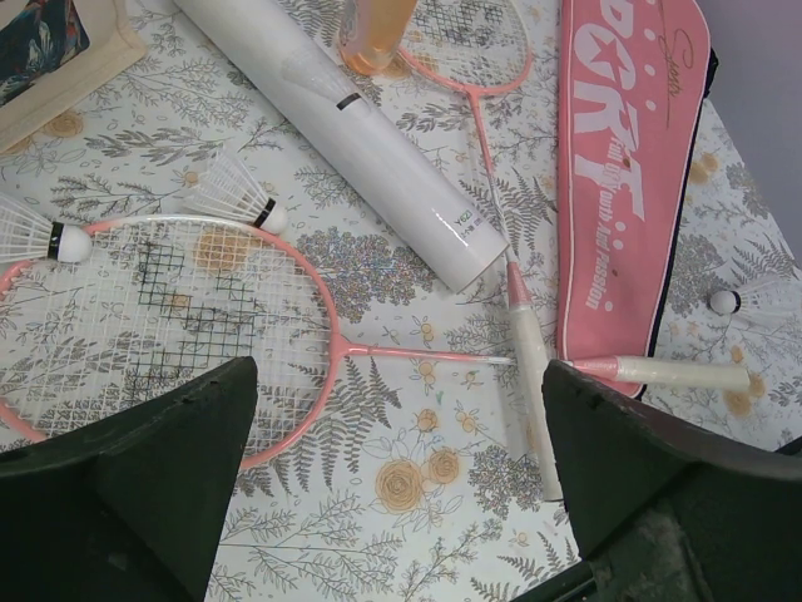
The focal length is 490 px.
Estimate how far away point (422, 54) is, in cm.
54.8
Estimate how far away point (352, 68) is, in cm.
50.1
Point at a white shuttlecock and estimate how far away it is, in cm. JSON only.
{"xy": [227, 191], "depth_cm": 37.3}
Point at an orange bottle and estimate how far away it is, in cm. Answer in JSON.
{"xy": [374, 24], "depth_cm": 44.6}
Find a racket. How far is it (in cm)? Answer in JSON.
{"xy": [177, 295], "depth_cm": 37.3}
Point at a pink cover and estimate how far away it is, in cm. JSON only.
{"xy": [633, 69], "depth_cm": 64.5}
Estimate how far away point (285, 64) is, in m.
0.410
